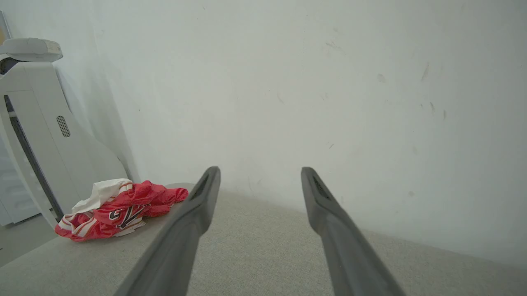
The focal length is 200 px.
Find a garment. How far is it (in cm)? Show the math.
Position in the image: (107, 215)
Opposite edges: (117, 179), (124, 234)
Apparent size = sqrt((124 - 117)^2 + (234 - 179)^2) = 55 px
True size: about 10.5 cm
Depth = focal length * true size / apparent size = 200 * 10.5 / 55 = 38.2 cm
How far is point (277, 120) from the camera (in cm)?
46.1
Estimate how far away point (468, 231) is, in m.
0.328
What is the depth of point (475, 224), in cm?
31.8
